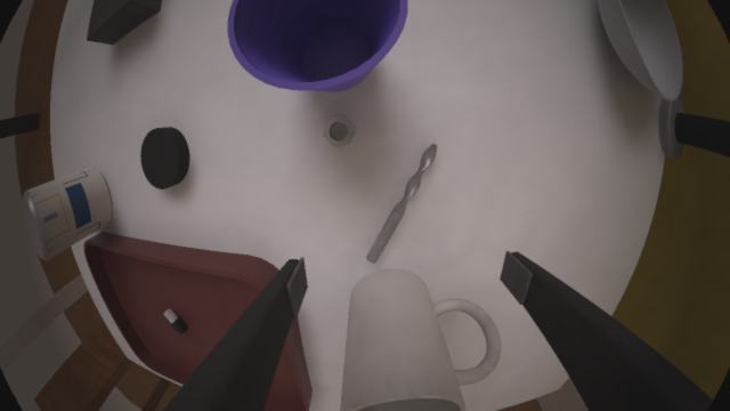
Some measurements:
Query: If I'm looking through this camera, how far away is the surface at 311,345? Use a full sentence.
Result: Relative to the camera, the surface at 311,345 sits at a depth of 22.9 cm.
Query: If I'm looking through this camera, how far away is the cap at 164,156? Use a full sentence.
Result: Relative to the camera, the cap at 164,156 sits at a depth of 15.3 cm.
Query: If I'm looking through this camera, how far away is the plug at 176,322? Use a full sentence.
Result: Relative to the camera, the plug at 176,322 sits at a depth of 21.2 cm.
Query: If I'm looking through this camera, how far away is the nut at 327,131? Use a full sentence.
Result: Relative to the camera, the nut at 327,131 sits at a depth of 15.5 cm.
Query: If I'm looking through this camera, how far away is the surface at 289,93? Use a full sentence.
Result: Relative to the camera, the surface at 289,93 sits at a depth of 15.6 cm.
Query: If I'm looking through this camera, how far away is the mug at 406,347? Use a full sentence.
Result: Relative to the camera, the mug at 406,347 sits at a depth of 11.8 cm.
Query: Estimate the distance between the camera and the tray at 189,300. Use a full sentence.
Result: The distance between the lens and the tray at 189,300 is 21.3 cm.
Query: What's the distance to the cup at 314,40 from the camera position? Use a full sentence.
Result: The image puts the cup at 314,40 at a depth of 14.1 cm.
